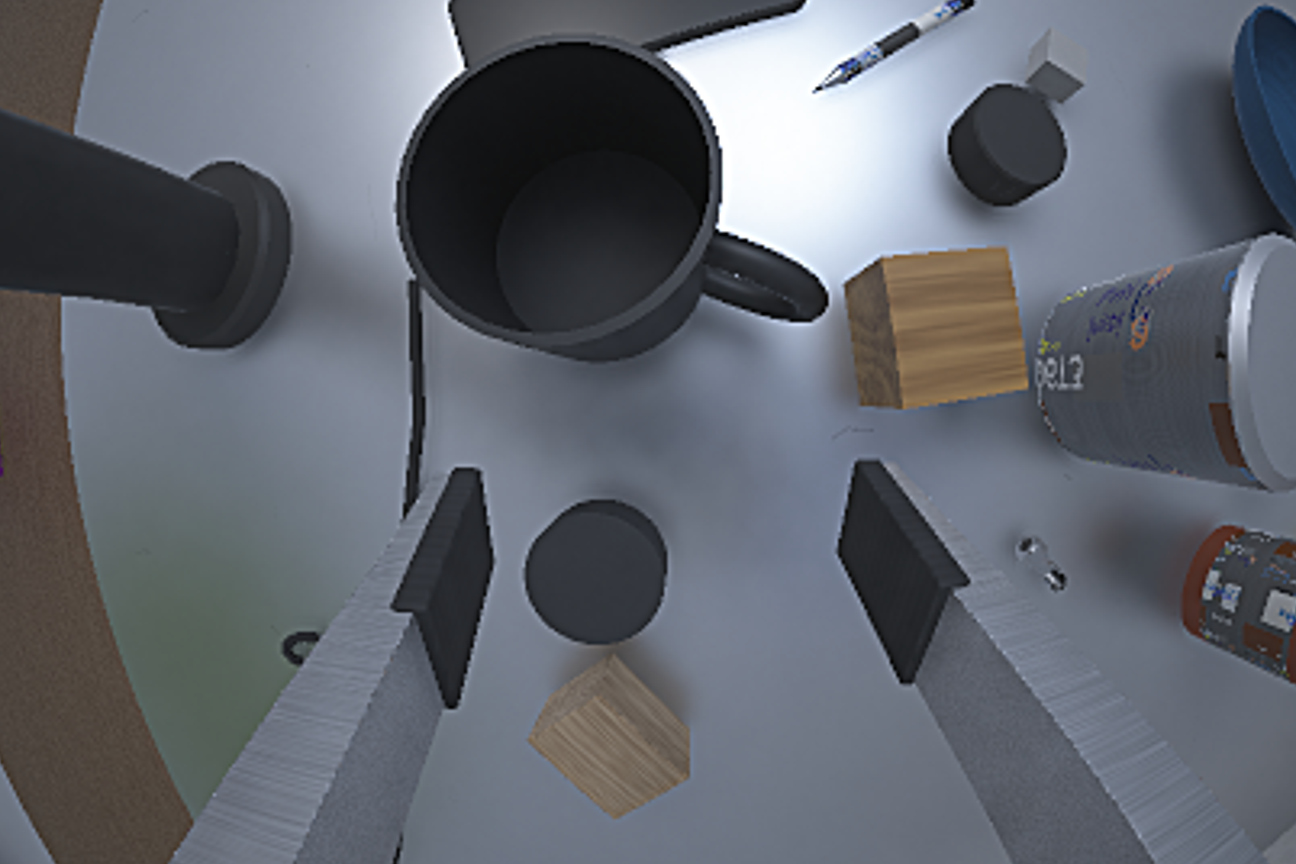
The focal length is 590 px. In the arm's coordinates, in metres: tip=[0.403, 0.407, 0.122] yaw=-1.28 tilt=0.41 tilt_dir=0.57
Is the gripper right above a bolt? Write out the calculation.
Bolt: at (1036, 556)
Spot straight below the gripper: (679, 460)
Offset right in the picture ≈ 0.143 m
Offset up in the picture ≈ -0.043 m
Picture right, in the arm's axes = (cos(yaw), sin(yaw)) = (cos(-1.28), sin(-1.28)) = (0.287, -0.958)
Picture up, in the arm's axes = (-sin(yaw), cos(yaw)) = (0.958, 0.287)
Move = offset right × picture right + offset up × picture up = 0.143 × (0.287, -0.958) + (-0.043) × (0.958, 0.287) = (0.000, -0.149) m
Goal = tip + move = (0.403, 0.407) + (0.000, -0.149) = (0.403, 0.258) m
Length of the move = √(0.000² + (-0.149)²) = 0.149 m
Lined up (within 0.02 m)? 0.149 ≥ 0.02, so no
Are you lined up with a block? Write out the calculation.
Block: at (614, 739)
Spot straight below the gripper: (679, 460)
Offset right in the picture ≈ -0.021 m
Offset up in the picture ≈ -0.096 m
Picture right, in the arm's axes = (cos(yaw), sin(yaw)) = (cos(-1.28), sin(-1.28)) = (0.287, -0.958)
Picture up, in the arm's axes = (-sin(yaw), cos(yaw)) = (0.958, 0.287)
Move = offset right × picture right + offset up × picture up = -0.021 × (0.287, -0.958) + (-0.096) × (0.958, 0.287) = (-0.098, -0.007) m
Goal = tip + move = (0.403, 0.407) + (-0.098, -0.007) = (0.305, 0.400) m
Length of the move = √((-0.098)² + (-0.007)²) = 0.098 m
Lined up (within 0.02 m)? 0.098 ≥ 0.02, so no
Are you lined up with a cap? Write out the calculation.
Cap: at (598, 572)
Spot straight below the gripper: (679, 460)
Offset right in the picture ≈ -0.026 m
Offset up in the picture ≈ -0.036 m
Picture right, in the arm's axes = (cos(yaw), sin(yaw)) = (cos(-1.28), sin(-1.28)) = (0.287, -0.958)
Picture up, in the arm's axes = (-sin(yaw), cos(yaw)) = (0.958, 0.287)
Move = offset right × picture right + offset up × picture up = -0.026 × (0.287, -0.958) + (-0.036) × (0.958, 0.287) = (-0.042, 0.015) m
Goal = tip + move = (0.403, 0.407) + (-0.042, 0.015) = (0.361, 0.422) m
Length of the move = √((-0.042)² + 0.015²) = 0.045 m
Lined up (within 0.02 m)? 0.045 ≥ 0.02, so no
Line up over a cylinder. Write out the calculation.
Cylinder: at (1007, 146)
Spot straight below the gripper: (679, 460)
Offset right in the picture ≈ 0.127 m
Offset up in the picture ≈ 0.112 m
Picture right, in the arm's axes = (cos(yaw), sin(yaw)) = (cos(-1.28), sin(-1.28)) = (0.287, -0.958)
Picture up, in the arm's axes = (-sin(yaw), cos(yaw)) = (0.958, 0.287)
Move = offset right × picture right + offset up × picture up = 0.127 × (0.287, -0.958) + 0.112 × (0.958, 0.287) = (0.144, -0.090) m
Goal = tip + move = (0.403, 0.407) + (0.144, -0.090) = (0.547, 0.317) m
Length of the move = √(0.144² + (-0.090)²) = 0.170 m
Lined up to begin with (within 0.02 m)? 0.170 ≥ 0.02, so no
